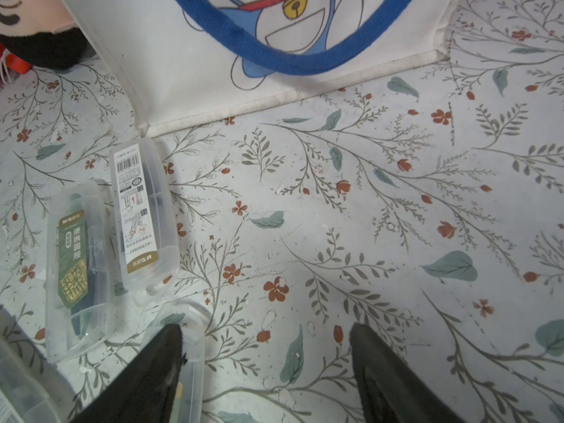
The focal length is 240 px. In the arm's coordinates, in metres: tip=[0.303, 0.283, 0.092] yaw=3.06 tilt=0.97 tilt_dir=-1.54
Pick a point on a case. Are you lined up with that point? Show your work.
Case: at (190, 349)
Where the gripper would land, going straight down: (285, 341)
Gap right in the picture ≈ -0.064 m
Gap up in the picture ≈ -0.005 m
Picture right, in the arm's axes = (cos(yaw), sin(yaw)) = (cos(3.06), sin(3.06)) = (-0.997, 0.082)
Picture up, in the arm's axes = (-sin(yaw), cos(yaw)) = (-0.082, -0.997)
Move = gap right * picture right + gap up * picture up = -0.064 * (-0.997, 0.082) + (-0.005) * (-0.082, -0.997) = (0.064, 0.000) m
Goal = tip + move = (0.303, 0.283) + (0.064, 0.000) = (0.367, 0.283) m
Distance to move = sqrt(0.064^2 + 0.000^2) = 0.064 m
Lined up (within 0.02 m)? 0.064 >= 0.02, so no
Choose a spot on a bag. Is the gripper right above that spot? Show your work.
Bag: at (185, 63)
Where the gripper would land, going straight down: (285, 341)
Gap right in the picture ≈ -0.079 m
Gap up in the picture ≈ 0.201 m
Picture right, in the arm's axes = (cos(yaw), sin(yaw)) = (cos(3.06), sin(3.06)) = (-0.997, 0.082)
Picture up, in the arm's axes = (-sin(yaw), cos(yaw)) = (-0.082, -0.997)
Move = gap right * picture right + gap up * picture up = -0.079 * (-0.997, 0.082) + 0.201 * (-0.082, -0.997) = (0.062, -0.207) m
Goal = tip + move = (0.303, 0.283) + (0.062, -0.207) = (0.365, 0.076) m
Distance to move = sqrt(0.062^2 + (-0.207)^2) = 0.216 m
Lined up (within 0.02 m)? 0.216 >= 0.02, so no
